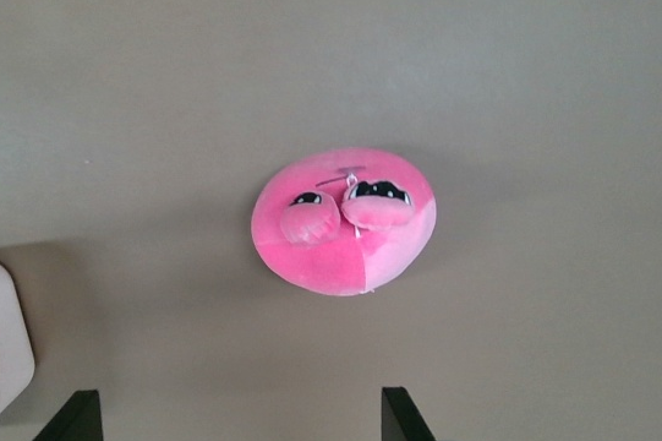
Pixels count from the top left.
The sideways direction that takes the gripper toward the toy is right.
To come in line with the gripper, the black-lidded eye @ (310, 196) has to travel across the image to the left.
